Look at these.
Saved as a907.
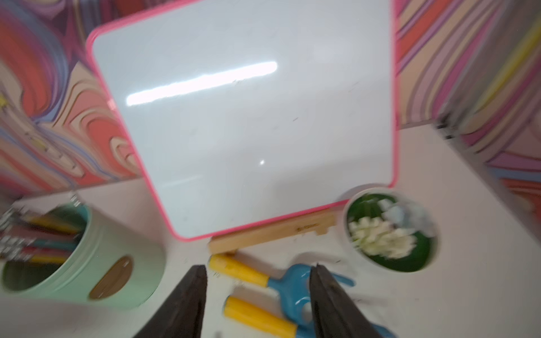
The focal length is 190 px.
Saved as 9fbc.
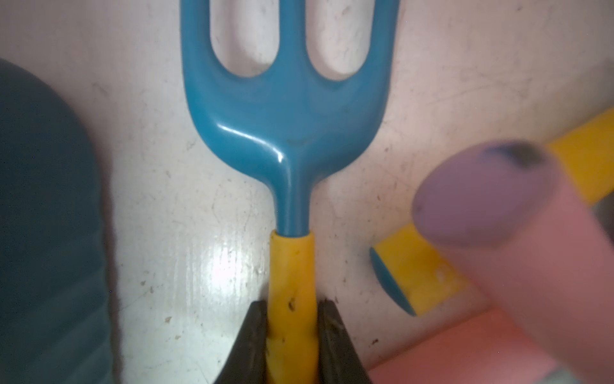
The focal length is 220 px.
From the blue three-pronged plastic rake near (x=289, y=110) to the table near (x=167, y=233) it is 7.3 cm.
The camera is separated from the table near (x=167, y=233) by 9.6 cm.
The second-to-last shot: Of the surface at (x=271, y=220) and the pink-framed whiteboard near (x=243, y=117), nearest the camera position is the pink-framed whiteboard near (x=243, y=117).
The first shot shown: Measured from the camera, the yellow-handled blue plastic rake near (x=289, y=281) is 26.5 cm away.
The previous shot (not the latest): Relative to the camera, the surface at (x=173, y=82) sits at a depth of 22.8 cm.
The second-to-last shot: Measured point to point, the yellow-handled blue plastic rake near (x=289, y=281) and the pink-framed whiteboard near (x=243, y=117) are 21.9 cm apart.
